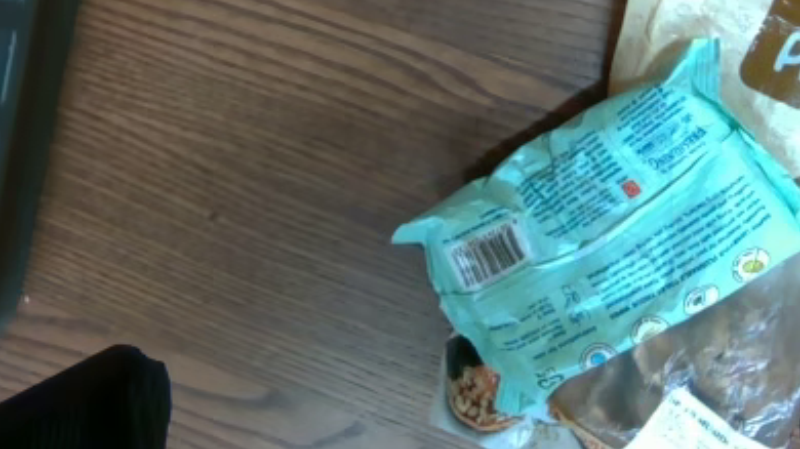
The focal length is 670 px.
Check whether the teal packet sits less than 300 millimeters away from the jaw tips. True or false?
true

